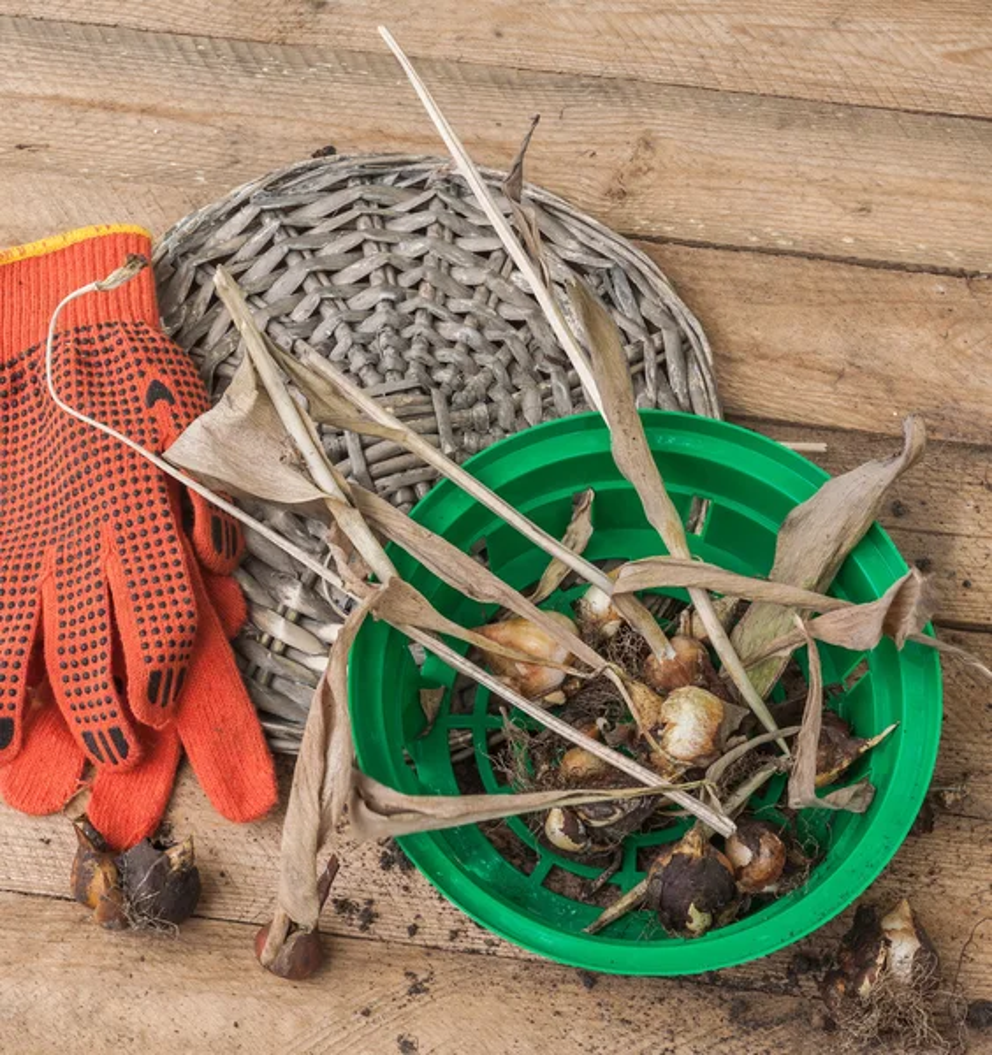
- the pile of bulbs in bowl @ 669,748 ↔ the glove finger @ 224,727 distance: 273 mm
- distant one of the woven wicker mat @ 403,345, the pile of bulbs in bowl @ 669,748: the woven wicker mat
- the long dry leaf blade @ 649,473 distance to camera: 918 mm
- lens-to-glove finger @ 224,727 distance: 1025 mm
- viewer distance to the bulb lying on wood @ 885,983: 978 mm
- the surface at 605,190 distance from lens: 1143 mm
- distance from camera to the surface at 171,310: 1076 mm
